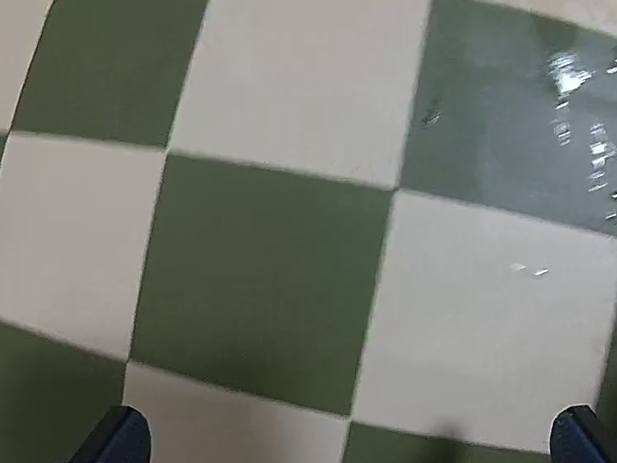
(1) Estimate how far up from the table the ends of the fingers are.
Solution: The tips are 0.032 m up.
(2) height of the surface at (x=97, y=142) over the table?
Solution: It's 0.000 m up.
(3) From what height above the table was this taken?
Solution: The camera is at 0.164 m.
